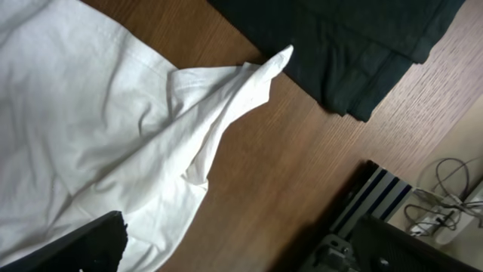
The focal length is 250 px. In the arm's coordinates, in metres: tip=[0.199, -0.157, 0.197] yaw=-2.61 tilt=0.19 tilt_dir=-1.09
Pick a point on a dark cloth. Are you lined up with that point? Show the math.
Dark cloth: at (359, 40)
Where the gripper would land: (238, 124)
Error right in the picture ≈ 0.132 m
Error up in the picture ≈ 0.096 m
Picture right, in the arm's axes = (cos(yaw), sin(yaw)) = (cos(-2.61), sin(-2.61)) = (-0.862, -0.507)
Picture up, in the arm's axes = (-sin(yaw), cos(yaw)) = (0.507, -0.862)
Move = error right * picture right + error up * picture up = 0.132 * (-0.862, -0.507) + 0.096 * (0.507, -0.862) = (-0.065, -0.150) m
Goal = tip + move = (0.199, -0.157) + (-0.065, -0.150) = (0.134, -0.307) m
Length of the move = sqrt((-0.065)^2 + (-0.150)^2) = 0.163 m
Lined up (within 0.02 m)? 0.163 >= 0.02, so no
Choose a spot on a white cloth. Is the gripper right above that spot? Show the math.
White cloth: at (115, 120)
Where the gripper would land: (238, 124)
Error right in the picture ≈ -0.147 m
Error up in the picture ≈ 0.004 m
Picture right, in the arm's axes = (cos(yaw), sin(yaw)) = (cos(-2.61), sin(-2.61)) = (-0.862, -0.507)
Picture up, in the arm's axes = (-sin(yaw), cos(yaw)) = (0.507, -0.862)
Move = error right * picture right + error up * picture up = -0.147 * (-0.862, -0.507) + 0.004 * (0.507, -0.862) = (0.129, 0.071) m
Goal = tip + move = (0.199, -0.157) + (0.129, 0.071) = (0.328, -0.086) m
Length of the move = sqrt(0.129^2 + 0.071^2) = 0.147 m
Lined up (within 0.02 m)? 0.147 >= 0.02, so no
